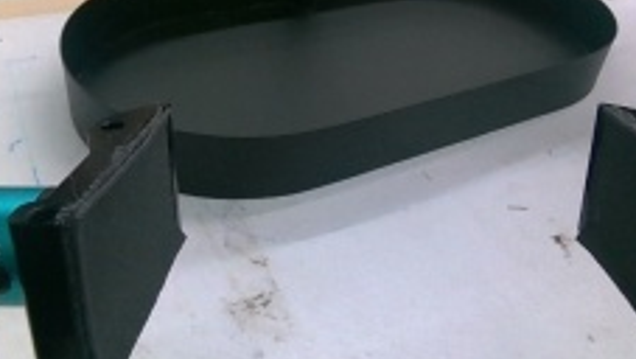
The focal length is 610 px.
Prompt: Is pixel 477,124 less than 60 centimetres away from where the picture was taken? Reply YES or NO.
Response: YES

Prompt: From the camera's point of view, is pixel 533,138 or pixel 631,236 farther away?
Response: pixel 533,138

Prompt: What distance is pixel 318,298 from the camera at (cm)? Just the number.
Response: 20.1

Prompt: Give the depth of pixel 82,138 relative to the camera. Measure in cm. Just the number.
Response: 25.0

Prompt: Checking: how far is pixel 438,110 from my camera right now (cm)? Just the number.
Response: 24.9

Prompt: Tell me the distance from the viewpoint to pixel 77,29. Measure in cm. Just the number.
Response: 26.9

